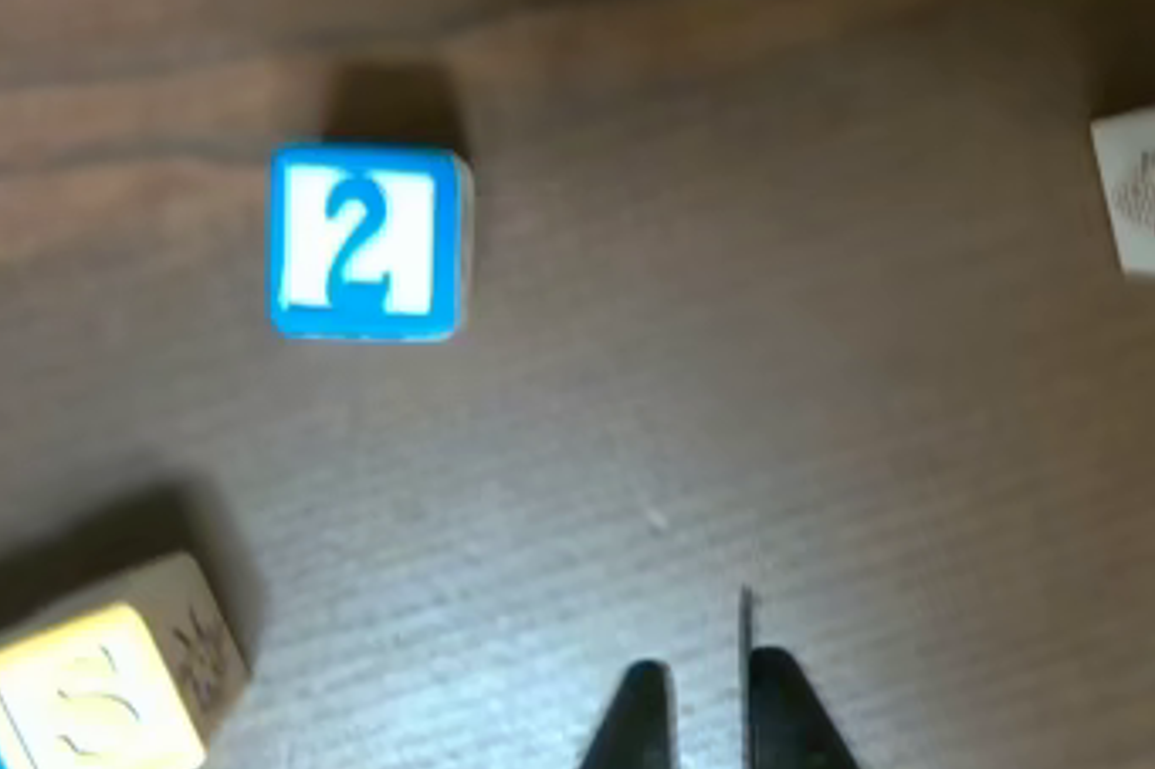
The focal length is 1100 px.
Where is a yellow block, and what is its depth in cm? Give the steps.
Location: (76, 696)
Opposite edges: (1, 749), (170, 680)
Span in pixels = √((170 - 1)² + (749 - 680)²) = 183 px
True span ≈ 2.9 cm
Distance = focal length × true span / span in pixels = 1100 × 2.9 / 183 = 17.4 cm
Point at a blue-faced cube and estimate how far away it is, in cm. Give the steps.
Location: (370, 204)
Opposite edges: (274, 240), (467, 247)
Span in pixels = √((467 - 274)² + (247 - 240)²) = 193 px
True span ≈ 3.1 cm
Distance = focal length × true span / span in pixels = 1100 × 3.1 / 193 = 17.7 cm
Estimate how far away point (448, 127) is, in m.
0.206
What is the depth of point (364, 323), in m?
0.178
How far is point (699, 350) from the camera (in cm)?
21.5
